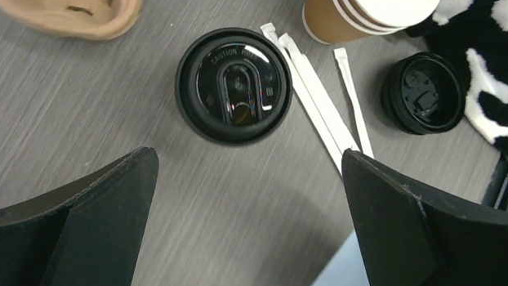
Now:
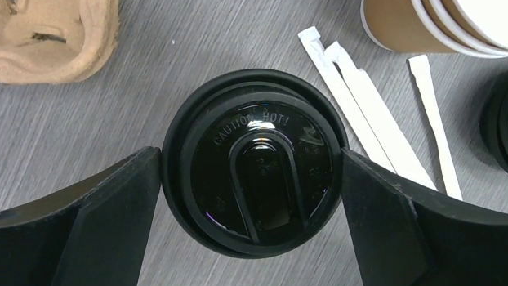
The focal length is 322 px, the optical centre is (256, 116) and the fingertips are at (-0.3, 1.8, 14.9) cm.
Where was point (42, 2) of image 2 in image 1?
out of view
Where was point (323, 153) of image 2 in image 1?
[275, 79]
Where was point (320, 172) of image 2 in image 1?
[272, 91]
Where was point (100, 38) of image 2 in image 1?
[132, 8]
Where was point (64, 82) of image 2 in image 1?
[101, 37]
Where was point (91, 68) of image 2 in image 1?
[121, 29]
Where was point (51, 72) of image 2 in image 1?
[94, 28]
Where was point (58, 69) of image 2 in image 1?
[99, 27]
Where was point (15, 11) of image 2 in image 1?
out of view
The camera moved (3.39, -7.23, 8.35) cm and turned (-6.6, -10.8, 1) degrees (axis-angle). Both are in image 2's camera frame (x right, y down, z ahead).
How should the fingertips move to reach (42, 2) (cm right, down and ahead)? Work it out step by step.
Match in image 1: out of view, so can't triangulate
Estimated depth: about 20.9 cm
Right of the camera: about -14.1 cm
Down from the camera: about -7.5 cm
From the fingertips = (right, down, depth) - fingertips = (-14.1, -7.5, 20.9) - (-0.3, 1.8, 14.9) = (-13.8, -9.3, 6.0) cm
Between the fingers? no
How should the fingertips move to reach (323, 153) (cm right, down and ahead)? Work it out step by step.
Match in image 1: (275, 79)
Lens distortion: small
Corrected for the turn = (275, 79) rotated by (6.6, 10.8, -1) degrees = (337, 38)
Parallax in y = 38 - 153 = -115 px
Pixels from centre = 38 - 116 = -78 px
Depth = (focal length * move down - pixels from centre * move ahead) / parallax = (322 * (-7.23) - (-78) * 8.35) / (-115) = (-2328.06 - (-651.3)) / (-115) = -1676.76 / (-115) = 14.6 cm
Right of the camera = (x - centre x) * depth / focal length = (323 - 256) * 14.6 / 322 = 3.0 cm
Down from the camera = (y - centre y) * depth / focal length = (153 - 116) * 14.6 / 322 = 1.7 cm
From the fingertips = (right, down, depth) - fingertips = (3.0, 1.7, 14.6) - (-0.3, 1.8, 14.9) = (3.3, -0.1, -0.3) cm
Between the fingers? maybe
